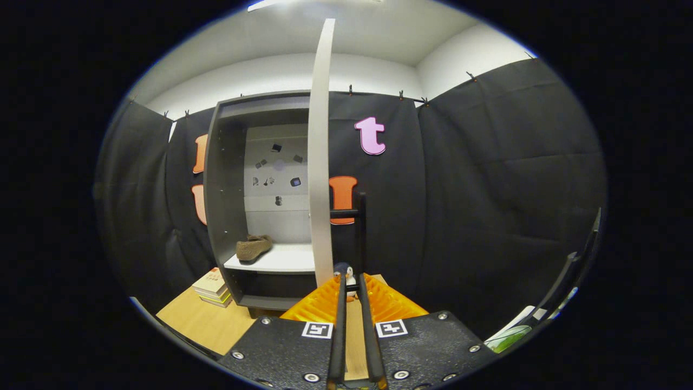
What is the depth value of the spot at (300, 125)?
28.4 in.

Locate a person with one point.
I can't see the person here.

